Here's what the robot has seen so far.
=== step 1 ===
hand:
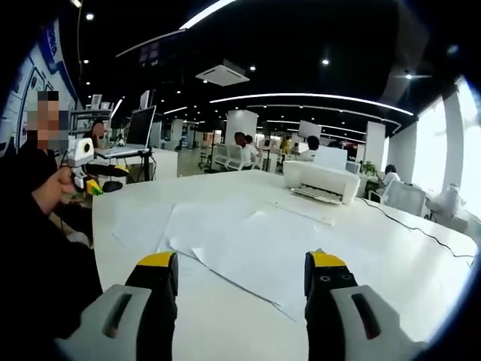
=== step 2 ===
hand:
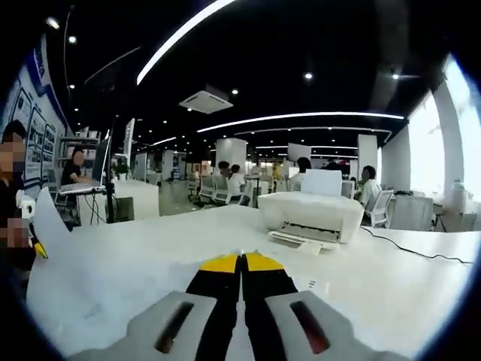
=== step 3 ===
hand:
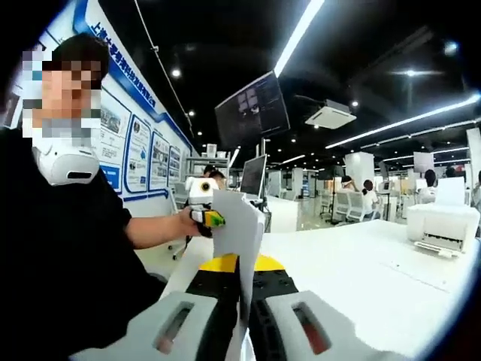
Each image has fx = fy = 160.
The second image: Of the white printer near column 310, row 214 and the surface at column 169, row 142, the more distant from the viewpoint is the surface at column 169, row 142.
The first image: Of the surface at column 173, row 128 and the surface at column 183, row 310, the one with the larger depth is the surface at column 173, row 128.
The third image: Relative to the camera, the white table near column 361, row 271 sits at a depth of 27.9 centimeters.
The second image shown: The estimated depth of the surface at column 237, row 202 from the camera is 322.1 centimeters.
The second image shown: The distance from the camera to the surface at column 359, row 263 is 32.2 centimeters.
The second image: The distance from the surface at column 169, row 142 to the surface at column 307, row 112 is 447.6 centimeters.
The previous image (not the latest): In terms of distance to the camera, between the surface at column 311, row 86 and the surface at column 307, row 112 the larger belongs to the surface at column 307, row 112.
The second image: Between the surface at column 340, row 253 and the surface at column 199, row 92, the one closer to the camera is the surface at column 340, row 253.
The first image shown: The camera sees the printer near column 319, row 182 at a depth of 75.5 centimeters.
